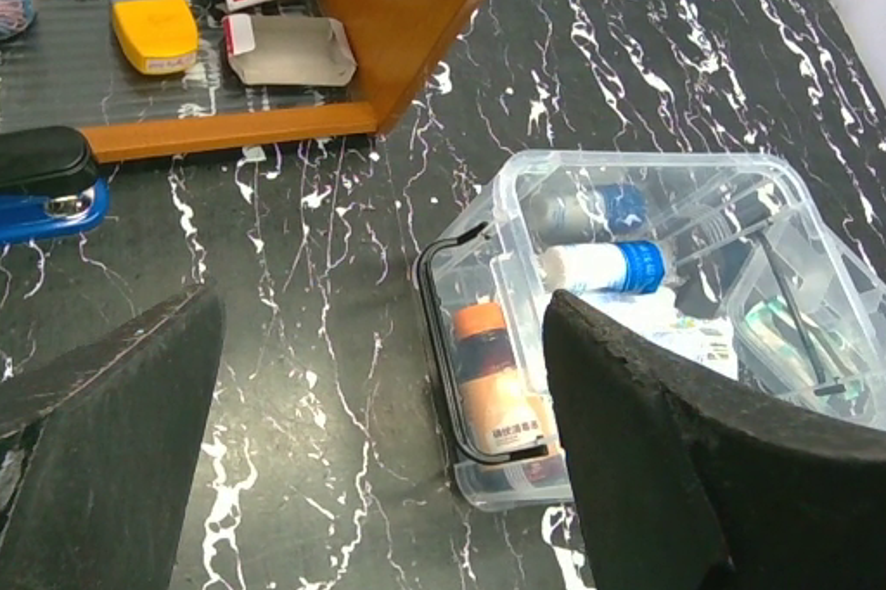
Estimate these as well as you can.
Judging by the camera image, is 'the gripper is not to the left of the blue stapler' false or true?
true

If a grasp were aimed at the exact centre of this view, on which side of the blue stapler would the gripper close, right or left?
right

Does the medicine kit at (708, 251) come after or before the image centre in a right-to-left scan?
before

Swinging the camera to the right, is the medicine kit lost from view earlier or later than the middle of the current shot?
later

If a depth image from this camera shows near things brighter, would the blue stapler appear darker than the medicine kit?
no

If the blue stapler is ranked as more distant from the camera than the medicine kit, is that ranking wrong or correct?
wrong

